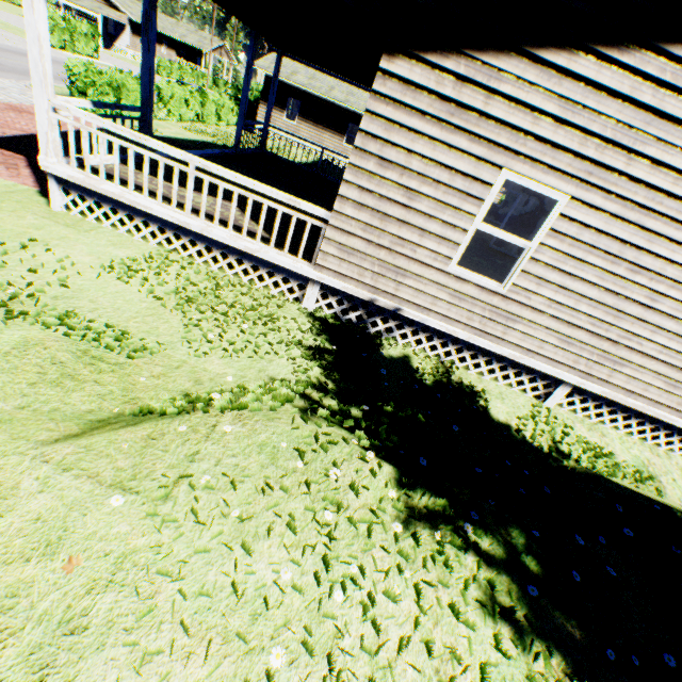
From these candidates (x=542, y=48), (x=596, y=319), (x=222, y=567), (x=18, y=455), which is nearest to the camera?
(x=222, y=567)

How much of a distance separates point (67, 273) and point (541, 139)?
6.86m

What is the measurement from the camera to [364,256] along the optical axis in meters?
5.73

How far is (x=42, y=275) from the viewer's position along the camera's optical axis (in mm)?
4707

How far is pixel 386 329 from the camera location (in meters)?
6.88

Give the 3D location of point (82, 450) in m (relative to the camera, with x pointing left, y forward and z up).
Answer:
(1.90, 2.50, -0.80)

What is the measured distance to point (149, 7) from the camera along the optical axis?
6562mm

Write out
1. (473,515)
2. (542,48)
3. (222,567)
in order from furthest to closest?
(542,48)
(473,515)
(222,567)

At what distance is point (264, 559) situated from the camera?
2.28 metres

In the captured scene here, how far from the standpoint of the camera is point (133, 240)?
6324 mm

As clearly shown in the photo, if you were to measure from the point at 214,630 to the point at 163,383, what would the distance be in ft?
8.81

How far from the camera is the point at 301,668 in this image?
1.90 meters

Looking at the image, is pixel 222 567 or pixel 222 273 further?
pixel 222 273

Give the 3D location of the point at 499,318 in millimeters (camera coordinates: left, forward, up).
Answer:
(-2726, 5875, 395)

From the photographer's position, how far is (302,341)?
5531 mm

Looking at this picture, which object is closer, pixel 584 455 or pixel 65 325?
pixel 65 325

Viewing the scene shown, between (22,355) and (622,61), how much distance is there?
718 centimetres

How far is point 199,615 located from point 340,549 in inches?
38.1

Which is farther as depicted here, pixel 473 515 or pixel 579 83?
pixel 579 83

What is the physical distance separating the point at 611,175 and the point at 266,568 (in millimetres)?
6056

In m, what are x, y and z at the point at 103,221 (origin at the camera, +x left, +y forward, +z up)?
(4.39, 6.32, 2.22)

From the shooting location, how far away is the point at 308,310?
6.43 metres

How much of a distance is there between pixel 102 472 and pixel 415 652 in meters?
2.40
